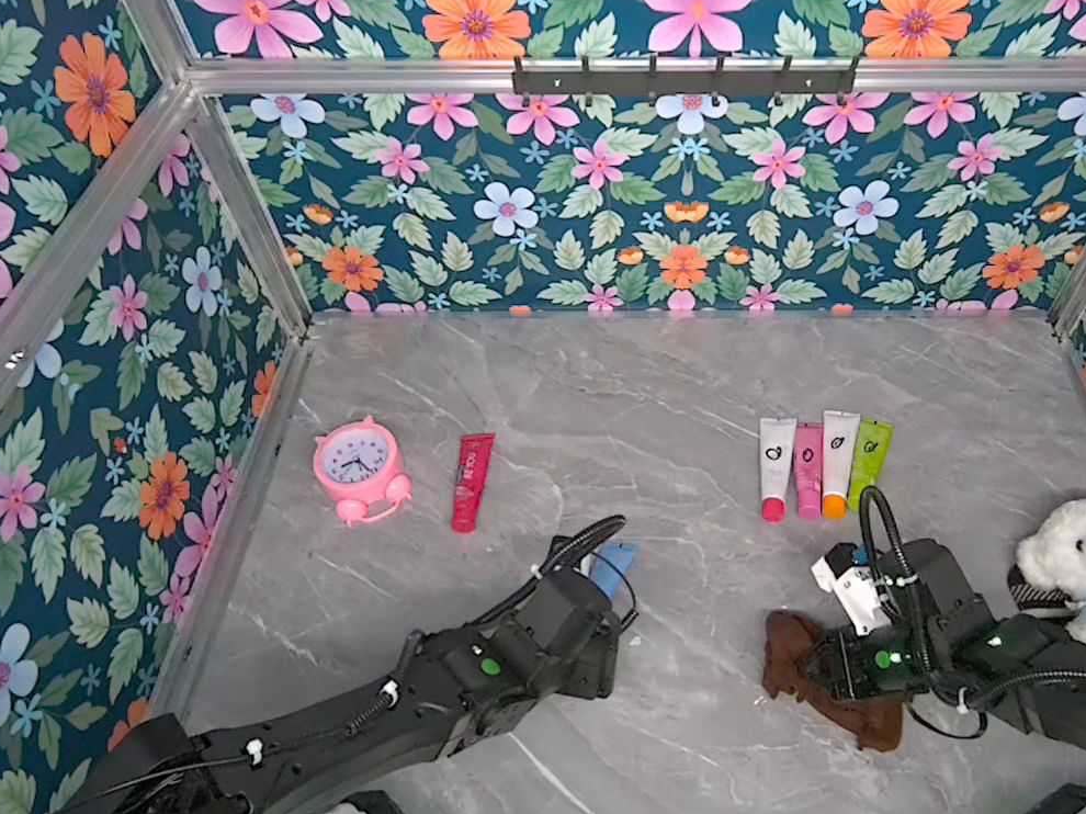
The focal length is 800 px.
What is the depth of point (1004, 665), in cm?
61.3
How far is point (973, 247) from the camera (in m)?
1.167
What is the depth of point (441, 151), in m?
1.038
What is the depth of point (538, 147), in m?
1.038
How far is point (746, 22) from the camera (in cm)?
90.7
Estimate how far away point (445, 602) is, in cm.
93.7
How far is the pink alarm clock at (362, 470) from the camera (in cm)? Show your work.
Edges: (322, 489), (401, 450)
Real size ≈ 10.7 cm
Size in pixels = √((401 − 322)² + (489 − 450)²) = 88 px
Distance = focal length × real size / size in pixels = 800 × 10.7 / 88 = 97.3 cm
